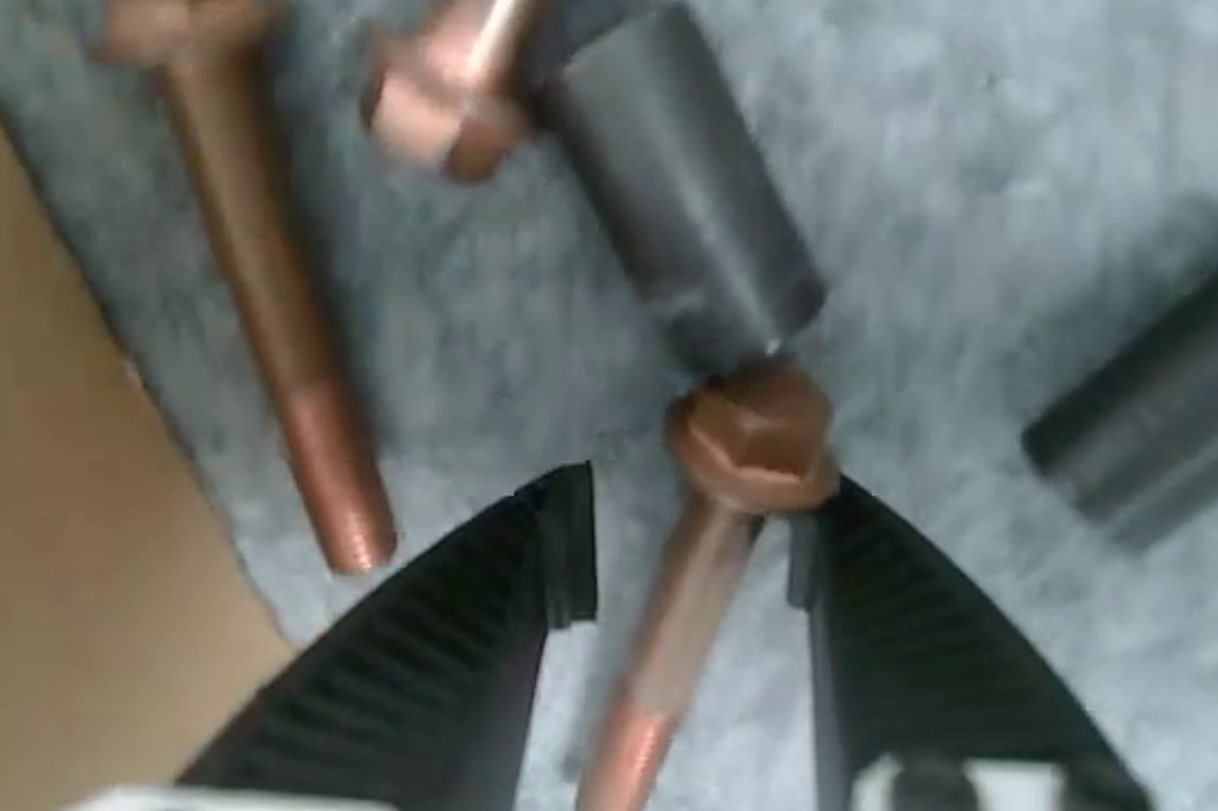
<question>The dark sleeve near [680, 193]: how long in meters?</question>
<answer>0.035</answer>
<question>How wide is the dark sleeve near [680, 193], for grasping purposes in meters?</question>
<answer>0.017</answer>
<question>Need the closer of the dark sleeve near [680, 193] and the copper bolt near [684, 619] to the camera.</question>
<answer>dark sleeve</answer>
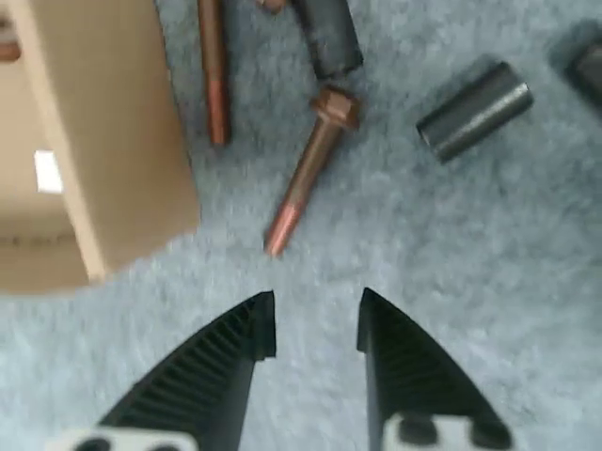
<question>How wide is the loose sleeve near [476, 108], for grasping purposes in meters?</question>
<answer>0.018</answer>
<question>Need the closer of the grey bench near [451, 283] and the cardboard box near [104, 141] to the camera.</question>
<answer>cardboard box</answer>
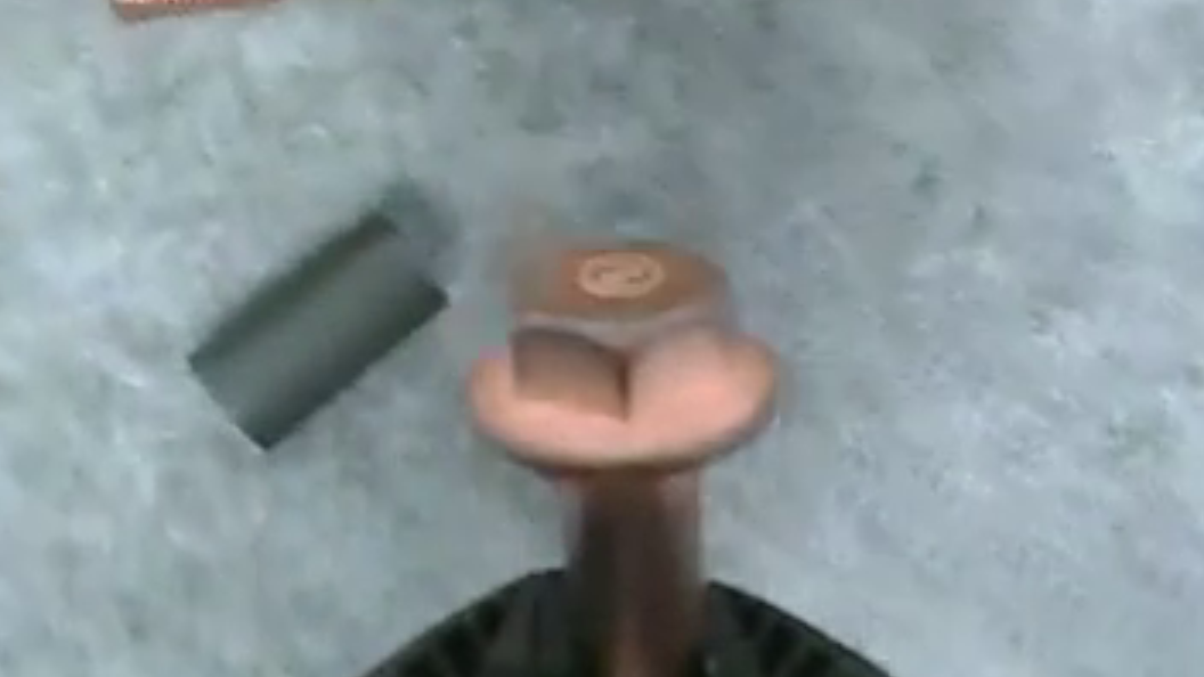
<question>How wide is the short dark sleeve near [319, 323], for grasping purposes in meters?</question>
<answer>0.018</answer>
